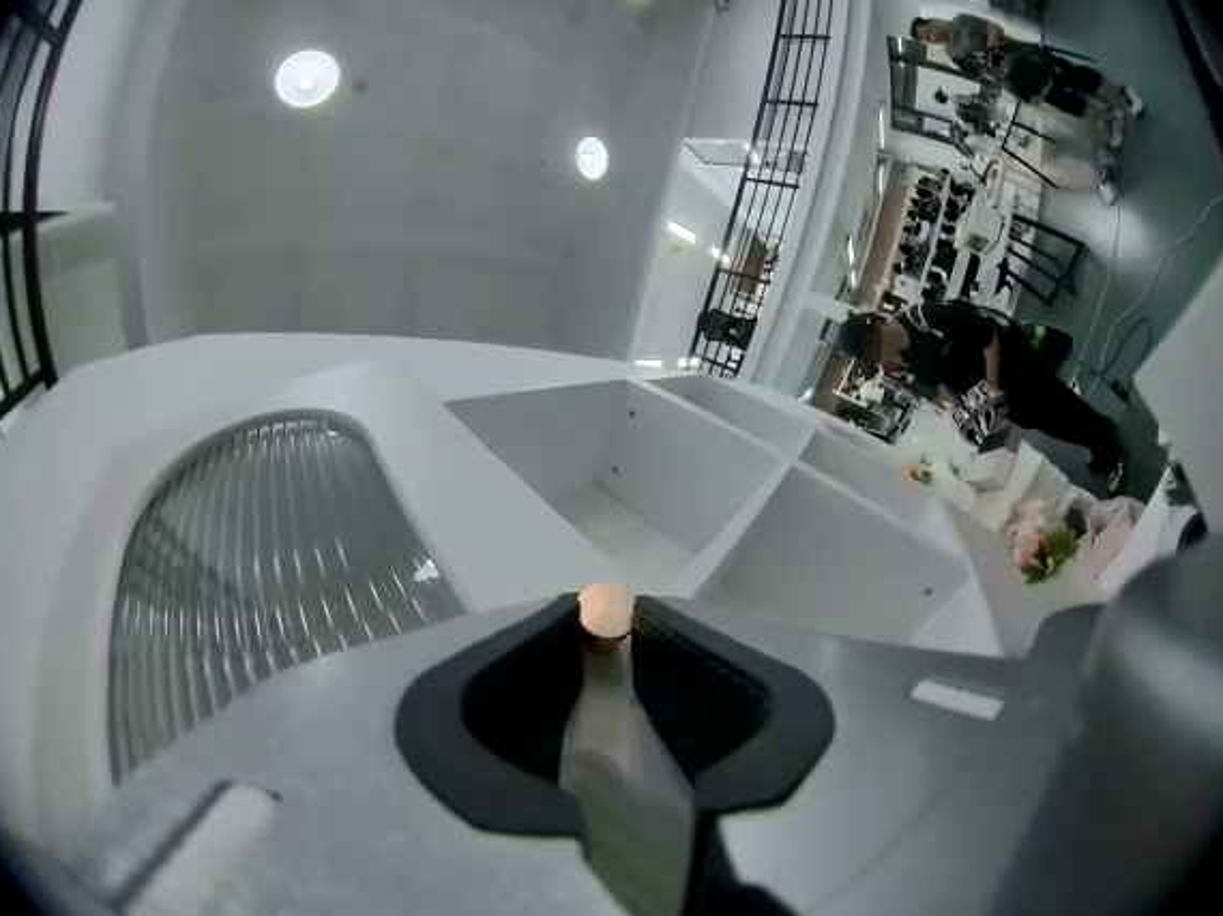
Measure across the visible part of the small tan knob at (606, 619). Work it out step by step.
True size: about 1.6 cm
Endpoints: (606, 584), (606, 640)
Size in pixels = 640 - 584 = 56 px
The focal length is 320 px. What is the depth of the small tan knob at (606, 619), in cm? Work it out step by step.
Depth = focal length * true size / size in pixels = 320 * 1.6 / 56 = 9.1 cm
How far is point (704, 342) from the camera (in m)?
4.993
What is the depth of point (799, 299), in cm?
353.7
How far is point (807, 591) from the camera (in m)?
0.438
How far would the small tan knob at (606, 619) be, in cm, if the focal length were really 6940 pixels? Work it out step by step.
Depth = focal length * true size / size in pixels = 6940 * 1.6 / 56 = 198.3 cm
